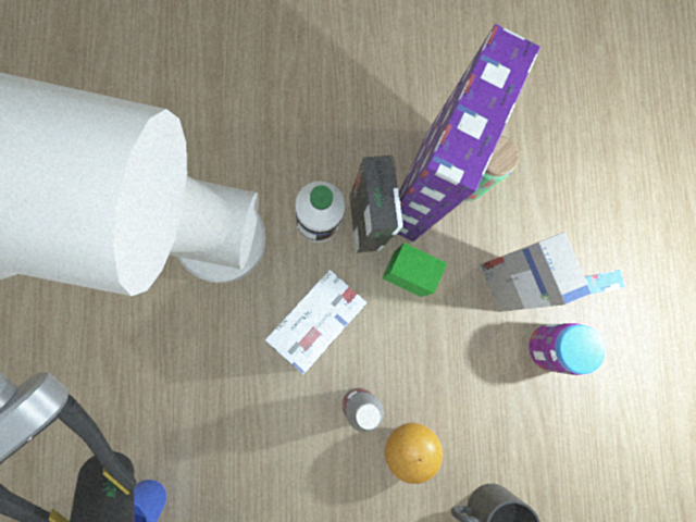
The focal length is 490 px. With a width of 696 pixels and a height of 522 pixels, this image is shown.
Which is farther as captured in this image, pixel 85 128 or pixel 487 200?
pixel 487 200

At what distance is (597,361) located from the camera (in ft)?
2.244

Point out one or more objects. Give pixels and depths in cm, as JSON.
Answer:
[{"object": "jar", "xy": [567, 348], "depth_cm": 68.3}, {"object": "box", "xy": [536, 276], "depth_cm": 62.4}, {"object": "bottle", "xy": [362, 409], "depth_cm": 63.0}]

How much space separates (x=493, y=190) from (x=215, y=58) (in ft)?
1.636

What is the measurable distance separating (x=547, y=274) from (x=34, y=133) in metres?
0.542

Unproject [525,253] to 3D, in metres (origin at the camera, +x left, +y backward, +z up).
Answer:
(-0.227, -0.630, 0.009)

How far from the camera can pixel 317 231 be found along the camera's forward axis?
68.3 cm

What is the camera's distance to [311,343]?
666 mm

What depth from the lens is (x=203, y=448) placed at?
2.323 feet

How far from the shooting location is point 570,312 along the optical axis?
789 mm

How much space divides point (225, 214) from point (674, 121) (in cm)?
79.3

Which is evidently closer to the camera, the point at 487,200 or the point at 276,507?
the point at 276,507

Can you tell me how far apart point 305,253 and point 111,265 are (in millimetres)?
533

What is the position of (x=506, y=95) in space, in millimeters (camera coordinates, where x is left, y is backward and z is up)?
(-167, -519, 175)

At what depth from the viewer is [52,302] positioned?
28.25 inches

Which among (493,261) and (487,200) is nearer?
(493,261)

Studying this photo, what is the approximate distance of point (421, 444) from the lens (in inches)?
26.28

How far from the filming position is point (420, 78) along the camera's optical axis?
823 mm
